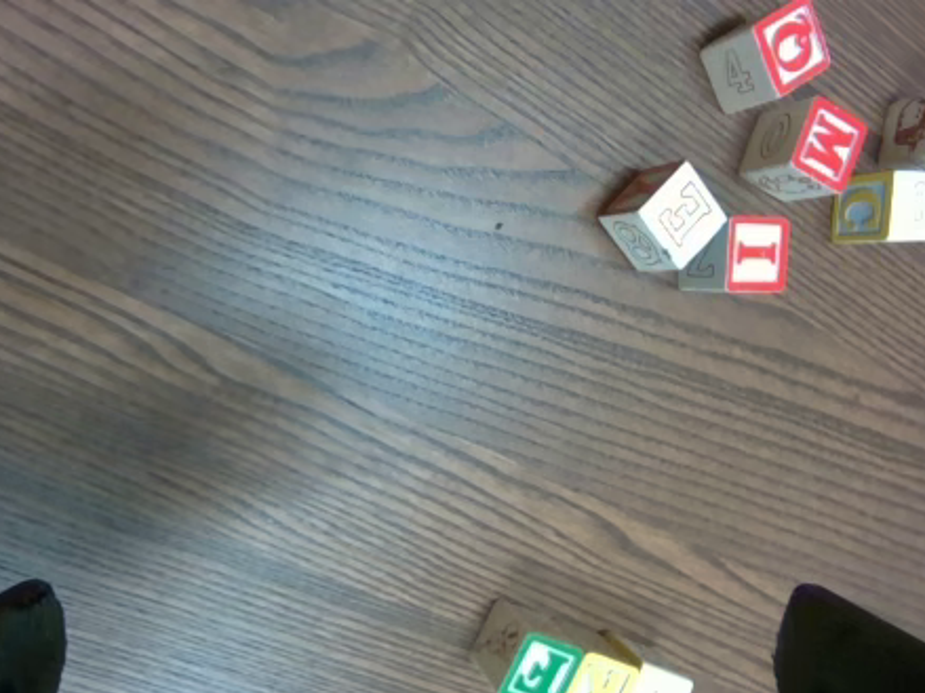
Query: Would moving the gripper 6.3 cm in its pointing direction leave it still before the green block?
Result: yes
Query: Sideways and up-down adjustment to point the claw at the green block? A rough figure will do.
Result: 5 cm to the right; 15 cm down
